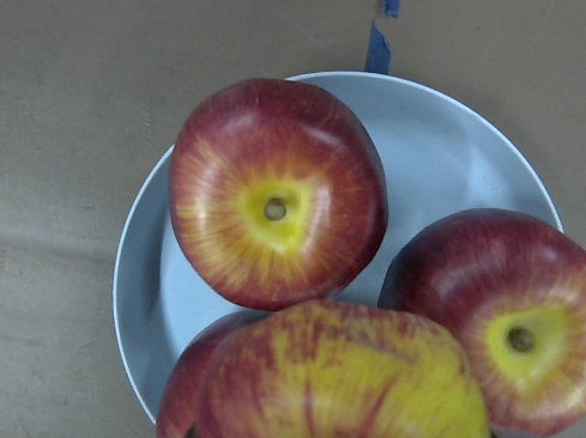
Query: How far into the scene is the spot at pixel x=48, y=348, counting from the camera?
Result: 0.250 metres
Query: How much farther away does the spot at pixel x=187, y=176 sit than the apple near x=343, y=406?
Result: 0.065 metres
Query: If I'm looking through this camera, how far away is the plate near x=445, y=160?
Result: 0.226 metres
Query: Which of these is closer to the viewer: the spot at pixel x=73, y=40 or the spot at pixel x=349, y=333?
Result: The spot at pixel x=349, y=333
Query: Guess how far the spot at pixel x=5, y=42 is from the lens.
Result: 0.234 metres
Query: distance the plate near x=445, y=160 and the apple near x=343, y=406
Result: 0.143 metres
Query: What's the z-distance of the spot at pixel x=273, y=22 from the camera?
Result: 0.228 metres
